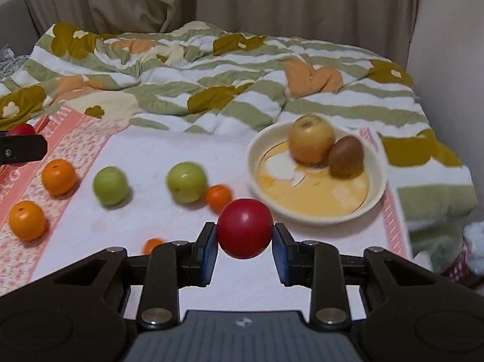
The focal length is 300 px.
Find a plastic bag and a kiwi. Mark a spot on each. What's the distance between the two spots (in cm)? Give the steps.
Plastic bag: pixel (483, 245), depth ≈ 58.5 cm
Kiwi: pixel (346, 156), depth ≈ 39.8 cm
Offset across the image ≈ 56.2 cm
Depth offset = 58.5 - 39.8 = 18.7 cm
Distance = √(offset across the image² + depth offset²) = √(56.2² + 18.7²) = 59.2 cm
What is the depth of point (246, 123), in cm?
77.7
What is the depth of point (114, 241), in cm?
35.0
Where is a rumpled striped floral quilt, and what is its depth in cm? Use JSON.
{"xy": [198, 73], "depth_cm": 105.7}
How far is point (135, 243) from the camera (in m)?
0.349
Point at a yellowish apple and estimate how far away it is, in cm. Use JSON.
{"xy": [311, 139], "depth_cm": 40.9}
